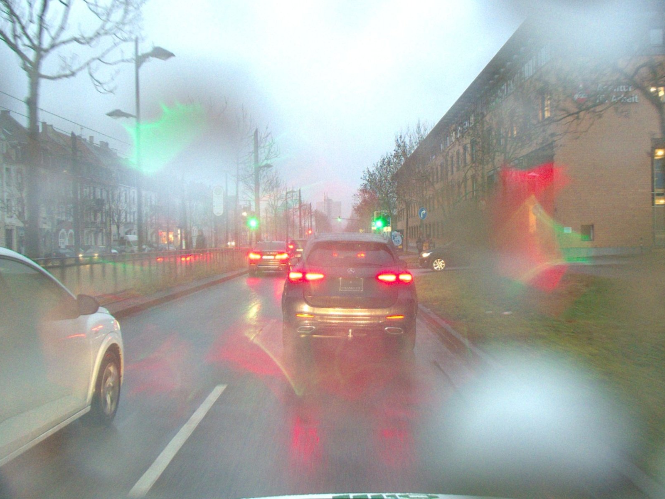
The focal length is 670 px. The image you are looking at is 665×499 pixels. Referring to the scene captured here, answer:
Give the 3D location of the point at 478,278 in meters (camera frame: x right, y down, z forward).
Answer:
(4.84, 0.91, 22.15)

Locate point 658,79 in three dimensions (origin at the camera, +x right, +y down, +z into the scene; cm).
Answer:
(631, -313, 1279)

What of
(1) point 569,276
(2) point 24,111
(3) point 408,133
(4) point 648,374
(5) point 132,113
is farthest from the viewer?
(3) point 408,133

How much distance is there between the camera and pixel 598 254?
38495 millimetres

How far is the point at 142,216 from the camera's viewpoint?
58.7 feet

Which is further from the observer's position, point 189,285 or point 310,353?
point 189,285

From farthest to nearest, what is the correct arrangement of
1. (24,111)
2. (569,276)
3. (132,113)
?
(569,276) > (132,113) > (24,111)

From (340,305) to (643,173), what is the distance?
35.2 m

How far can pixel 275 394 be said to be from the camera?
26.6 ft

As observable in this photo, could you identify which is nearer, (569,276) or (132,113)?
(132,113)

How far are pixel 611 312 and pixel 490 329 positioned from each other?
2468 mm

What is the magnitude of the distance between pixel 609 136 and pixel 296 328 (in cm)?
3487

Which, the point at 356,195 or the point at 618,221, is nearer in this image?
the point at 356,195

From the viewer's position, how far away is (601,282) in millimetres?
16228

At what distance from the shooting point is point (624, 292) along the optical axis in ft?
45.2

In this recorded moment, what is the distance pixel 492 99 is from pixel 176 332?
62.0 ft

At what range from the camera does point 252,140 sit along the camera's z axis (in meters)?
38.2

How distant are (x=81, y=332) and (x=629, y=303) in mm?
9812

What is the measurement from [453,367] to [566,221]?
3258 centimetres

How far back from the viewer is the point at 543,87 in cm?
1452

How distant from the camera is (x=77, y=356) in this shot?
15.8 feet

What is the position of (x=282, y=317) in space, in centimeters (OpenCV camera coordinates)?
(-62, 81, 832)

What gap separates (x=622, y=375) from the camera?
6.57m
